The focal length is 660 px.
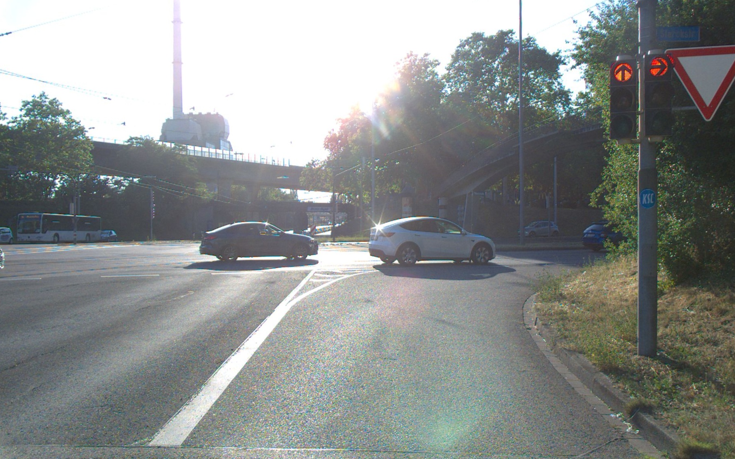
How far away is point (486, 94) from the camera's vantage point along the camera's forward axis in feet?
242

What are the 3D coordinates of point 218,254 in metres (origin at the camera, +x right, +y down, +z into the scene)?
(-5.44, 0.89, 24.14)

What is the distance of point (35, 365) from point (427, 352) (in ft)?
14.0

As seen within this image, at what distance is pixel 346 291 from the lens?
47.0 ft

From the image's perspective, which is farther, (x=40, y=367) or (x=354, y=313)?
(x=354, y=313)

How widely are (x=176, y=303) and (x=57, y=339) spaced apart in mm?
3879

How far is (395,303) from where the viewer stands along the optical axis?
12.4 metres

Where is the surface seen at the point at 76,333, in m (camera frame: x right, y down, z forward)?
(-4.01, 1.37, 9.13)

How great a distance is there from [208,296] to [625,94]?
9.39 meters

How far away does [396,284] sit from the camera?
52.4 ft

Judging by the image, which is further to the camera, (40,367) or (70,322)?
(70,322)

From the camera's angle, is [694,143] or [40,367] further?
[694,143]

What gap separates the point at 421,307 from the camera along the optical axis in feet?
38.9

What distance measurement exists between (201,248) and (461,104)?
52.9 meters

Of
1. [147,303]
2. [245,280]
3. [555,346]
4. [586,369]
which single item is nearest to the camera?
[586,369]

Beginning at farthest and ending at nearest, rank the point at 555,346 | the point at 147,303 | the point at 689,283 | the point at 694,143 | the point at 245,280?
the point at 245,280
the point at 147,303
the point at 689,283
the point at 694,143
the point at 555,346

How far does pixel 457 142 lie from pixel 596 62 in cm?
6748

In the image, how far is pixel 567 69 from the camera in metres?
10.9

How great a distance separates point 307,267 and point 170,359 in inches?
570

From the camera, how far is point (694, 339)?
295 inches

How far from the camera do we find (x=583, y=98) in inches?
3069

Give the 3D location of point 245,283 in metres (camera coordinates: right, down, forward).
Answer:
(-3.02, 1.28, 16.27)

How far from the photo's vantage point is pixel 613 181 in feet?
41.3
